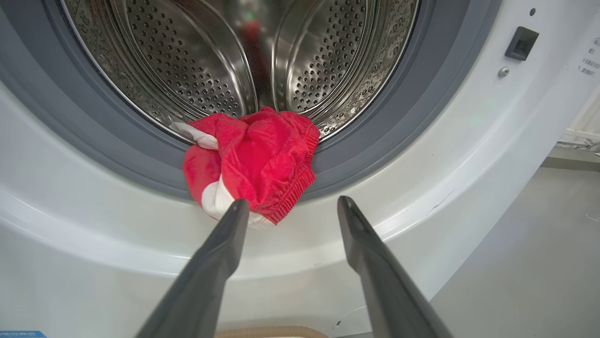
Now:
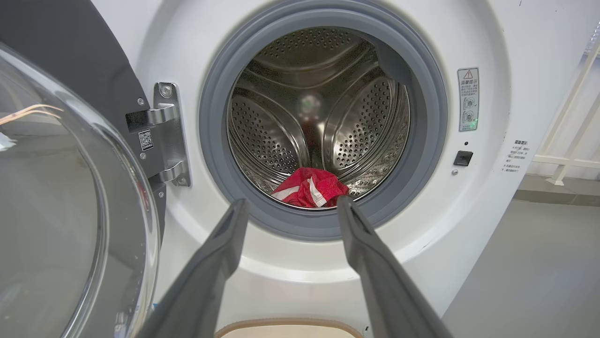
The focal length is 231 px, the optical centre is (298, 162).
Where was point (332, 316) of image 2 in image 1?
[289, 314]
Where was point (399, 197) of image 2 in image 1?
[406, 120]
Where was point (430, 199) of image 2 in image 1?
[454, 126]
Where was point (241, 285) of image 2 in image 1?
[129, 292]
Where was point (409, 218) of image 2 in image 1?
[416, 161]
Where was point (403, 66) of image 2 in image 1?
out of view
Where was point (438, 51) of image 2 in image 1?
out of view
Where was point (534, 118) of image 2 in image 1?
out of view
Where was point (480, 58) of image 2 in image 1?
out of view
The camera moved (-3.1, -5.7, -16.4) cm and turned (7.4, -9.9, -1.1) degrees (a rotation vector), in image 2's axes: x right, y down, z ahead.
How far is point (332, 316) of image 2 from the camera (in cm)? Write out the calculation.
In image 1: (289, 314)
Lens distortion: small
With the camera's turn undone = (289, 314) rotated by (-7.4, 9.9, 1.1) degrees = (327, 363)
Disparity in y = 363 - 316 = 47 px
Pixels from centre = 363 - 162 = 201 px
Depth = (focal length * move down - pixels from centre * move ahead) / disparity = (231 * (-5.7) - 201 * (-16.4)) / 47 = (-1316.7 - (-3296.4)) / 47 = 1979.7 / 47 = 42.1 cm
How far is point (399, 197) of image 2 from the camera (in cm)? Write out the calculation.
In image 1: (406, 120)
Lens distortion: small
With the camera's turn undone = (406, 120) rotated by (-7.4, 9.9, 1.1) degrees = (458, 150)
Disparity in x = 458 - 399 = 59 px
Pixels from centre = 458 - 298 = 160 px
Depth = (focal length * move right - pixels from centre * move ahead) / disparity = (231 * (-3.1) - 160 * (-16.4)) / 59 = (-716.1 - (-2624)) / 59 = 1907.9 / 59 = 32.3 cm
